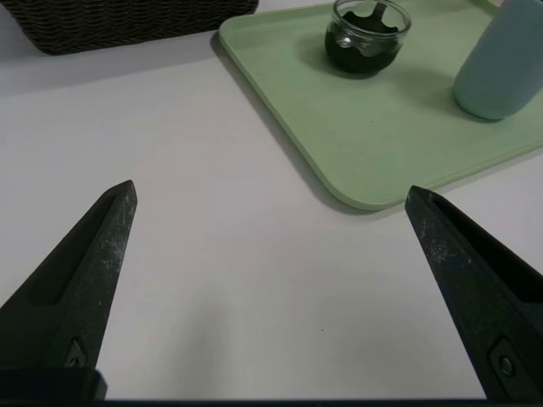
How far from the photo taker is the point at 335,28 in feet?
1.163

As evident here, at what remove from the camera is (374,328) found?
0.228 meters

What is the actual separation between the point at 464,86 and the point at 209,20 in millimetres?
263

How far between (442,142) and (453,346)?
0.184 metres

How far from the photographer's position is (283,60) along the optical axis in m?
0.377

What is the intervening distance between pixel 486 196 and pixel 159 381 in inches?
11.08

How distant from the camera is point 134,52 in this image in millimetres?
357

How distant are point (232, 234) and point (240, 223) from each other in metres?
0.011

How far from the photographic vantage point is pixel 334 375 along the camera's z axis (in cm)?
20.8

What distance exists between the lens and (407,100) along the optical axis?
36.8 centimetres

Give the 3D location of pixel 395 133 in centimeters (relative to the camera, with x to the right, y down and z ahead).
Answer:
(10.9, -6.2, 33.5)

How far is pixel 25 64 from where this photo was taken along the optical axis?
324mm

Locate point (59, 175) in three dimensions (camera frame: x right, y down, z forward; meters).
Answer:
(-0.158, -0.021, 0.258)

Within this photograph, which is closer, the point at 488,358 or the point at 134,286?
the point at 488,358

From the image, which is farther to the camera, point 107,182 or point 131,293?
point 107,182

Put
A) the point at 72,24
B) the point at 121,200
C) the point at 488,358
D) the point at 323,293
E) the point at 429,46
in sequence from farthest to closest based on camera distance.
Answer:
the point at 429,46 > the point at 72,24 > the point at 323,293 > the point at 121,200 > the point at 488,358

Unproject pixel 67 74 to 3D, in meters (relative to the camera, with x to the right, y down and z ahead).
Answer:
(-0.190, -0.120, 0.324)

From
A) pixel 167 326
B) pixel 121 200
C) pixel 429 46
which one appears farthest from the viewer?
pixel 429 46

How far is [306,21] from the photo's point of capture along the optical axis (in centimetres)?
42.8

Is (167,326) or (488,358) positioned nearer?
(488,358)

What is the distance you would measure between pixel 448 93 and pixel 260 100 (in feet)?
0.640

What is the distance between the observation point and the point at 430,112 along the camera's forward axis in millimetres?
360

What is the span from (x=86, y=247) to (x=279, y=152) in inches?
9.05
